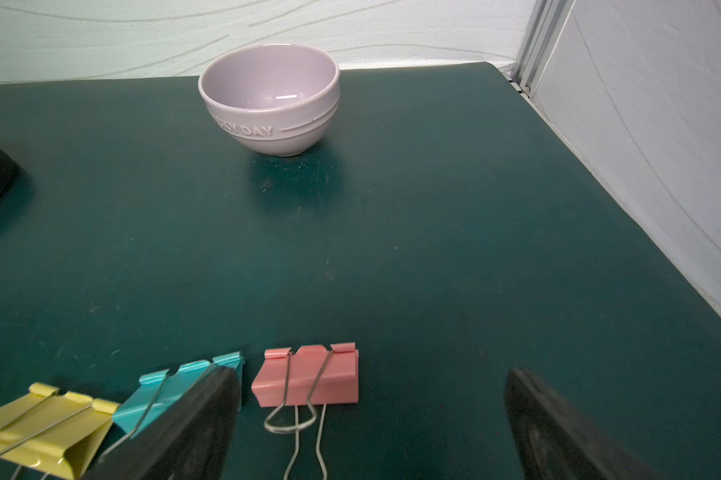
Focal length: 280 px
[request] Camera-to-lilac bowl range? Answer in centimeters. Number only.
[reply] 29.8
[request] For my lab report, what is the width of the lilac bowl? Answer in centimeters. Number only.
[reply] 11.0
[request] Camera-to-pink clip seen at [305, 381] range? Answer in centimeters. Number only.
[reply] 14.7
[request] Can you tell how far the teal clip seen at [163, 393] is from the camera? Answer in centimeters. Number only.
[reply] 14.6
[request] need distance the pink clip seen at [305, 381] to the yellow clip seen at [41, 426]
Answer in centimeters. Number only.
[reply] 12.6
